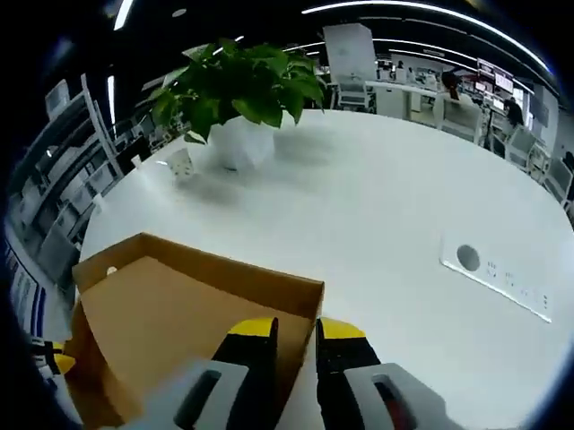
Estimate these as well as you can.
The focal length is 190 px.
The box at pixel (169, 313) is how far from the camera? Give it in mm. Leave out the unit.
160
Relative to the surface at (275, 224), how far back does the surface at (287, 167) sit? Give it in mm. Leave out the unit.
114
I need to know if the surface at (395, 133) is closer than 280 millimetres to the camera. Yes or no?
No.
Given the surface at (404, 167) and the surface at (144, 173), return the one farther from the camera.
surface at (144, 173)
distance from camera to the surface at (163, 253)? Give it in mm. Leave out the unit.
220
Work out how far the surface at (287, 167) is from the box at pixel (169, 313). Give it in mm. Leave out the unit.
336
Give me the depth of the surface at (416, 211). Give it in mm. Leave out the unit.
240
